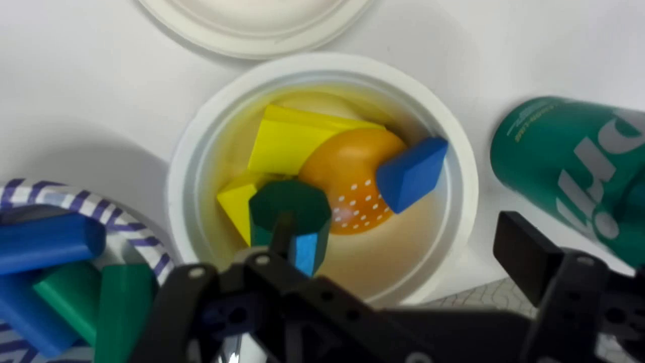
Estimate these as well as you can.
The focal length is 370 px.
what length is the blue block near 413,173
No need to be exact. 4cm
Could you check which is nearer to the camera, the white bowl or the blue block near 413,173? The blue block
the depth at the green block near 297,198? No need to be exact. 18cm
